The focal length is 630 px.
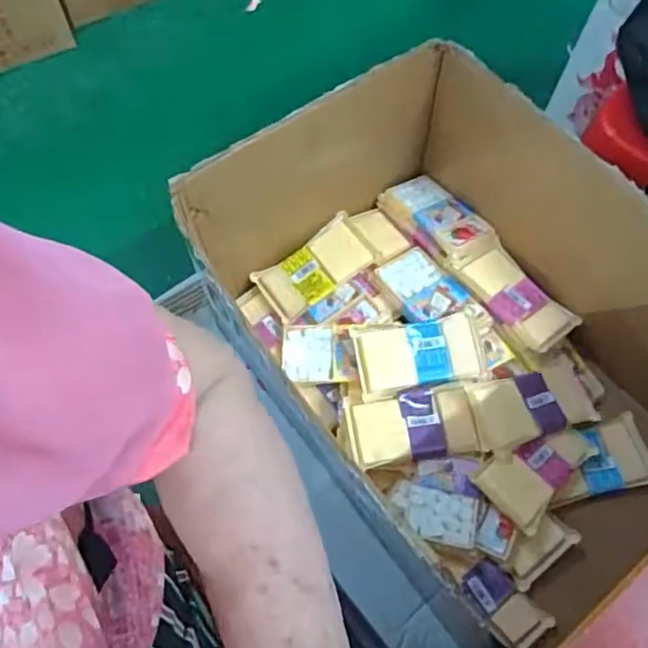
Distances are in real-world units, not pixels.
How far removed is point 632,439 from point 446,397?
0.700 ft

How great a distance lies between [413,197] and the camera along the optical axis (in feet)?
2.53

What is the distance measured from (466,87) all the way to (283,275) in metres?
0.29

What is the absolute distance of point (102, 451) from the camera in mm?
216

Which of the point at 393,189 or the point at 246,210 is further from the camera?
the point at 393,189

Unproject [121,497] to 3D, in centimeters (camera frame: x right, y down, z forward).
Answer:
(-14.6, 12.6, 45.4)

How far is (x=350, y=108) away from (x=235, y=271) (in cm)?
22.0

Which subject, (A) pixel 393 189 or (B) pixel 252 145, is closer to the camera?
(B) pixel 252 145

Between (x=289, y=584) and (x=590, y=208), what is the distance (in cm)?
54.2

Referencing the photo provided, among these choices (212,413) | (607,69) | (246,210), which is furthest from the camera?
(607,69)

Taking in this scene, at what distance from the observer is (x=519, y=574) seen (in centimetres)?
62.0

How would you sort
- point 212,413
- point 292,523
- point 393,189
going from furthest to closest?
point 393,189 → point 212,413 → point 292,523

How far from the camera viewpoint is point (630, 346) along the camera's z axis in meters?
0.69

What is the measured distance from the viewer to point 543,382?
0.67m

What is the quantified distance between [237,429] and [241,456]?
1.3 cm

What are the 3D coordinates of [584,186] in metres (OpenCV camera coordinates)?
(0.262, -0.138, 0.630)

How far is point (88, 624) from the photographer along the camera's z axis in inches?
11.04

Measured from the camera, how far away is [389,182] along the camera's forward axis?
0.78m

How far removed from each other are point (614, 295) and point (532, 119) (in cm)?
20.1

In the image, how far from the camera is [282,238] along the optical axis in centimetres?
73.9

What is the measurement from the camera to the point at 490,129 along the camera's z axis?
26.96 inches

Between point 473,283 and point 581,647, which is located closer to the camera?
point 581,647

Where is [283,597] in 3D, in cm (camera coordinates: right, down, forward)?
(-1.4, 9.7, 22.2)
